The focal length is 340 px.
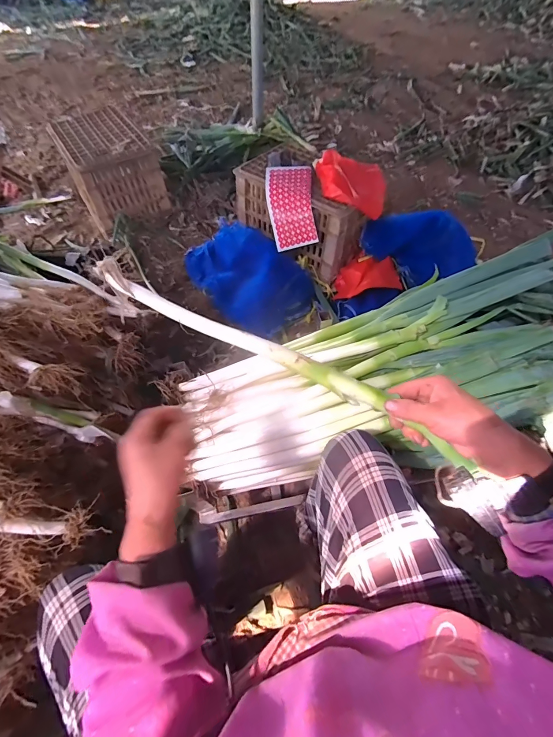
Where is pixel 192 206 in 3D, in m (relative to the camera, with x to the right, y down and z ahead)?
(-0.412, -0.794, 1.679)

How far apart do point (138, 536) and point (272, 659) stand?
195 mm

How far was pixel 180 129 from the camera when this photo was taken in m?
2.05

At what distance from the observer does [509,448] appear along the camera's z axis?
0.33 m

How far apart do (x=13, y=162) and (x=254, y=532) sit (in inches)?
89.15

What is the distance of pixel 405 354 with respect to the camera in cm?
61.2

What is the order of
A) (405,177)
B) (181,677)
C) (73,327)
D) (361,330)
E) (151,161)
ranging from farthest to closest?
(405,177) → (151,161) → (73,327) → (361,330) → (181,677)

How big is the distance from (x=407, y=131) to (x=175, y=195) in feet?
4.94

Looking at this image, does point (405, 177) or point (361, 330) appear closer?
point (361, 330)

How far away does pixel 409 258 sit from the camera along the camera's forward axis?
1.19 m

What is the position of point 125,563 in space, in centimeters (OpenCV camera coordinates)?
(-13.8, 17.7, 31.2)

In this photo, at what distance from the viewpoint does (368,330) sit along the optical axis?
66.3 cm

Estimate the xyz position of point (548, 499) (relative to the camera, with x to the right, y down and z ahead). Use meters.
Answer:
(0.251, 0.121, 0.317)

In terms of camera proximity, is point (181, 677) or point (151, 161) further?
point (151, 161)

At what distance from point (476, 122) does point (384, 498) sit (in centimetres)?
251.8

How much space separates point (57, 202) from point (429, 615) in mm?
2061

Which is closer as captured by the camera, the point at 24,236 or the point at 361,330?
the point at 361,330

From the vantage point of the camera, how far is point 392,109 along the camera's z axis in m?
2.24

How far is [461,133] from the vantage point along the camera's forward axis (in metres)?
1.93

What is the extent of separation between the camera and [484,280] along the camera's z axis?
1.933 feet

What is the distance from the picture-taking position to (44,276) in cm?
97.3

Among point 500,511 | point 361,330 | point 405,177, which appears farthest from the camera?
point 405,177

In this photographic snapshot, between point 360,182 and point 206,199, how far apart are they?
829 mm
